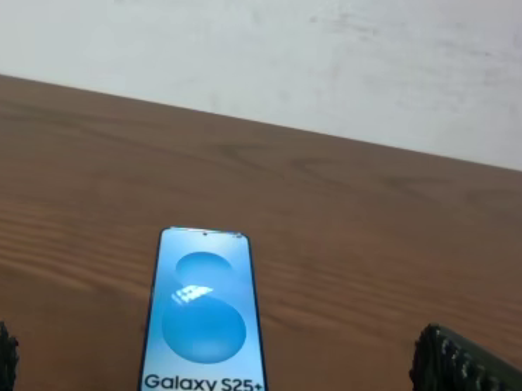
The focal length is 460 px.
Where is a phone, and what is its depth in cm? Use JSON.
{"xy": [204, 355], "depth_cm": 28.1}
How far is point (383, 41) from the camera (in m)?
0.547
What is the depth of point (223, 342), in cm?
29.1
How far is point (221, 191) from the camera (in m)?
0.456
